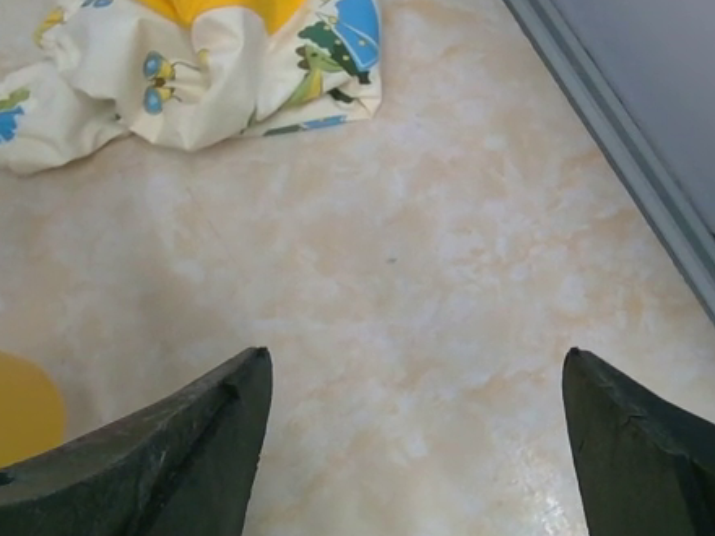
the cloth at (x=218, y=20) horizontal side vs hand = left
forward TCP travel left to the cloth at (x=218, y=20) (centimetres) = 28
